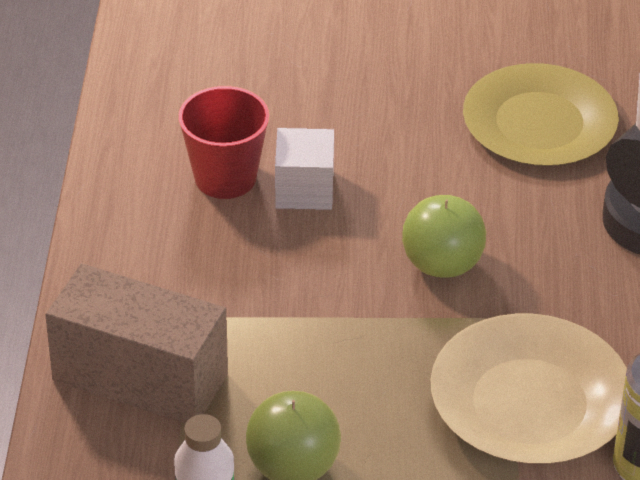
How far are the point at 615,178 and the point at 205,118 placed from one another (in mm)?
415

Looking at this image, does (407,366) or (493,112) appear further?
(493,112)

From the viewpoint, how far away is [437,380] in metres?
2.053

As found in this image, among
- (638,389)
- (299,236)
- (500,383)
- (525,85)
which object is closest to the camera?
(638,389)

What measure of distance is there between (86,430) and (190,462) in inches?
7.71

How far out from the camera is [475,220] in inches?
84.45

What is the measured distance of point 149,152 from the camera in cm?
230.7

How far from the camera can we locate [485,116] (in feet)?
7.669

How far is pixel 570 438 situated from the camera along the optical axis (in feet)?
6.646

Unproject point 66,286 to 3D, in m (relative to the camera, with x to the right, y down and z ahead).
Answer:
(-0.229, 0.042, 2.041)

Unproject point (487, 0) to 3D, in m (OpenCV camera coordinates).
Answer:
(0.185, -0.265, 2.493)

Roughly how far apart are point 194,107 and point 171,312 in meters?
0.302

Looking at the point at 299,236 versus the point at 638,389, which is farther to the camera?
the point at 299,236

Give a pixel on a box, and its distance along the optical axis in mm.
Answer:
(137,343), 1992 mm

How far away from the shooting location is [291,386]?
6.812 feet

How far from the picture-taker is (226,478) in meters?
1.884

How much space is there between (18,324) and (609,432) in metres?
1.374

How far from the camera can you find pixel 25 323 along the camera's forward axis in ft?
10.502
